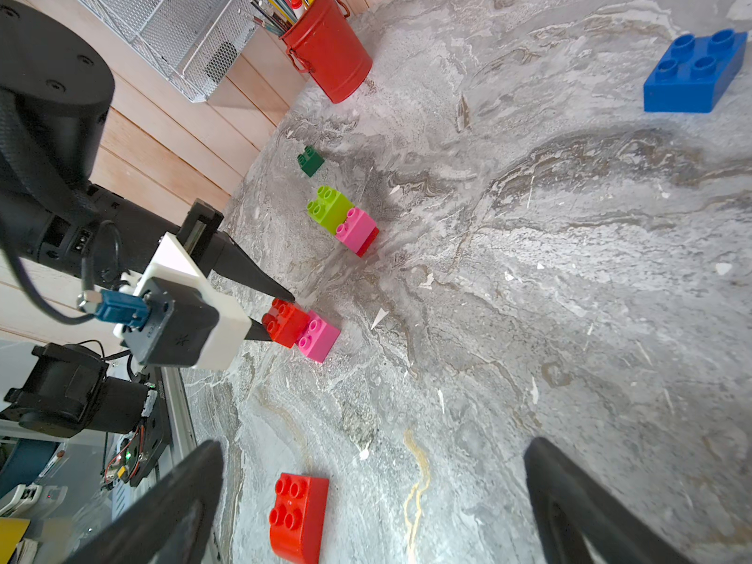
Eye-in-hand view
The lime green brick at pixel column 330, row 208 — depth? I'd say 28.0 centimetres.
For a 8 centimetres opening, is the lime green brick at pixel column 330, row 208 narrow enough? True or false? True
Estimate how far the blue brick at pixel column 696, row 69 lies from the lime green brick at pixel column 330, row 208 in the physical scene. approx 24.5 centimetres
